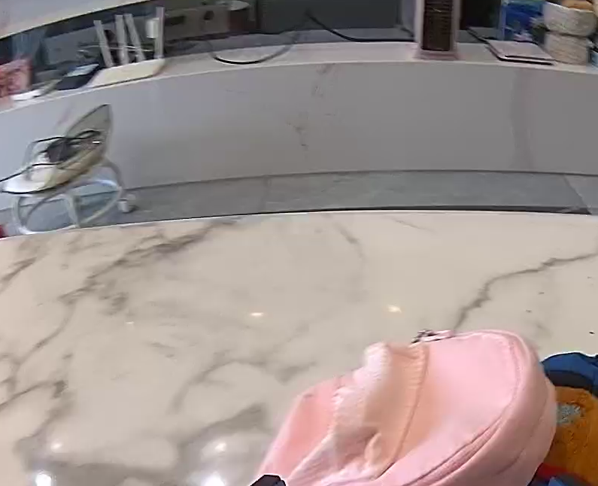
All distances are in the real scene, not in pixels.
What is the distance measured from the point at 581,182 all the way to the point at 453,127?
0.392 m

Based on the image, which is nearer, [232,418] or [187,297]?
[232,418]

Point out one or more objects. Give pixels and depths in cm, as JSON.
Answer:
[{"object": "pink backpack", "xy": [418, 444], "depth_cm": 16.3}]

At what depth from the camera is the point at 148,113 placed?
1.434 metres

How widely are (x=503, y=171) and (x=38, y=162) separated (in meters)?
1.195

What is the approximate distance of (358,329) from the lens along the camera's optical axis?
336 mm

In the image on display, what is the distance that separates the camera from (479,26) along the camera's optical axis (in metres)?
1.546

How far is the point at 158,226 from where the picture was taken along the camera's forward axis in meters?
0.476

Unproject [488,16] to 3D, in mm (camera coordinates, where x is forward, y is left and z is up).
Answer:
(1520, -521, 699)

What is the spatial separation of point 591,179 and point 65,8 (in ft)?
5.408

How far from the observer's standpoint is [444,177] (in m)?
1.445

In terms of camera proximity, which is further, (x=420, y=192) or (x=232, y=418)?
(x=420, y=192)

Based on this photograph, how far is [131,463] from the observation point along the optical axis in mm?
267

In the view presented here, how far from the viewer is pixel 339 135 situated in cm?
144.3

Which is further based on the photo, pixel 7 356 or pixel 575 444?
pixel 7 356

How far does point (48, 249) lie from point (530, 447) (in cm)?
44.2

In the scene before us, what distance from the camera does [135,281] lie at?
40.8cm

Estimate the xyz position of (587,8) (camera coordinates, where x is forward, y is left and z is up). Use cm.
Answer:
(129.5, -72.9, 67.8)
